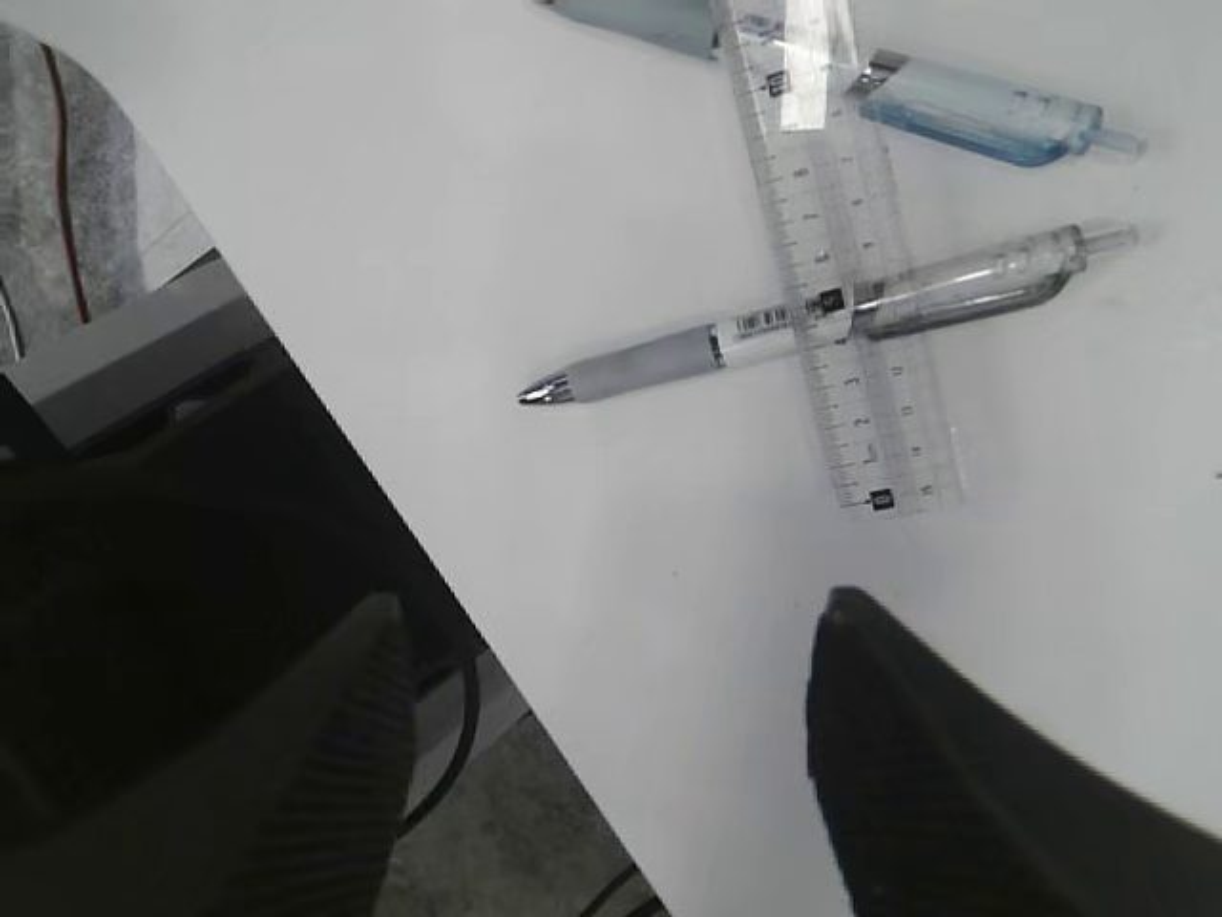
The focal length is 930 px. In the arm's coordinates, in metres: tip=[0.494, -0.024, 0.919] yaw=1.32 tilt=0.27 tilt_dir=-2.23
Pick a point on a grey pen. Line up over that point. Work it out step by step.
Grey pen: at (802, 321)
Going straight down, the gripper lands at: (715, 374)
Offset right in the picture ≈ 0.021 m
Offset up in the picture ≈ 0.015 m
Picture right, in the arm's axes = (cos(yaw), sin(yaw)) = (cos(1.32), sin(1.32)) = (0.248, 0.969)
Picture up, in the arm's axes = (-sin(yaw), cos(yaw)) = (-0.969, 0.248)
Move = offset right × picture right + offset up × picture up = 0.021 × (0.248, 0.969) + 0.015 × (-0.969, 0.248) = (-0.009, 0.024) m
Goal = tip + move = (0.494, -0.024) + (-0.009, 0.024) = (0.485, 0.000) m
Distance to move = √((-0.009)² + 0.024²) = 0.026 m
Lined up to begin with (within 0.02 m)? 0.026 ≥ 0.02, so no
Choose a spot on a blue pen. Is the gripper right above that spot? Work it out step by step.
Blue pen: at (993, 113)
Going straight down, the gripper lands at: (715, 374)
Offset right in the picture ≈ 0.058 m
Offset up in the picture ≈ 0.062 m
Picture right, in the arm's axes = (cos(yaw), sin(yaw)) = (cos(1.32), sin(1.32)) = (0.248, 0.969)
Picture up, in the arm's axes = (-sin(yaw), cos(yaw)) = (-0.969, 0.248)
Move = offset right × picture right + offset up × picture up = 0.058 × (0.248, 0.969) + 0.062 × (-0.969, 0.248) = (-0.046, 0.072) m
Goal = tip + move = (0.494, -0.024) + (-0.046, 0.072) = (0.448, 0.048) m
Distance to move = √((-0.046)² + 0.072²) = 0.085 m
Lined up (within 0.02 m)? 0.085 ≥ 0.02, so no
